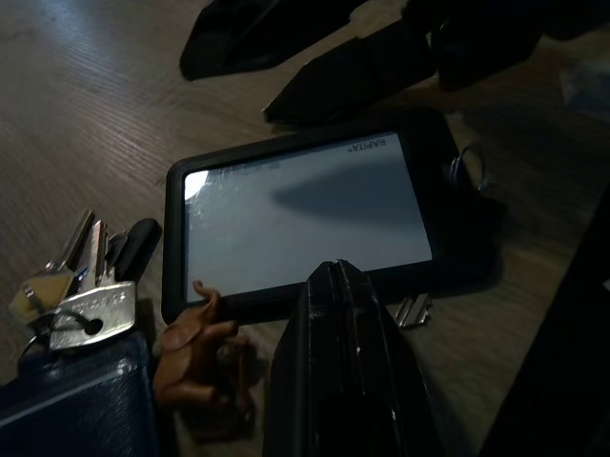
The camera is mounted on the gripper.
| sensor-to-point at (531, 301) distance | 0.116 m |
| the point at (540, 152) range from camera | 0.145 m |
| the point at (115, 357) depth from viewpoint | 0.116 m |
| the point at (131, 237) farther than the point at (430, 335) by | 0.036 m |
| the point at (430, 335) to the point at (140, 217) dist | 0.124 m |
